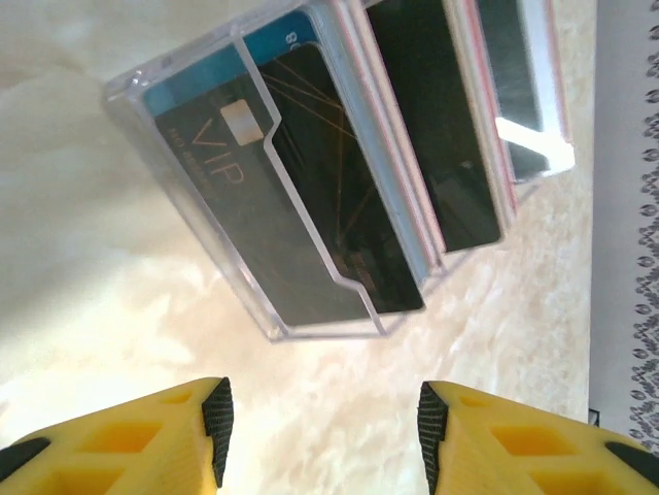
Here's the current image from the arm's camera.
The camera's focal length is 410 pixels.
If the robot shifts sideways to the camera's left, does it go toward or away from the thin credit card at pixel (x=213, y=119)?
toward
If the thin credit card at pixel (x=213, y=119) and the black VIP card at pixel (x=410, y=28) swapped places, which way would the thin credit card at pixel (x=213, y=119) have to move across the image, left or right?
right
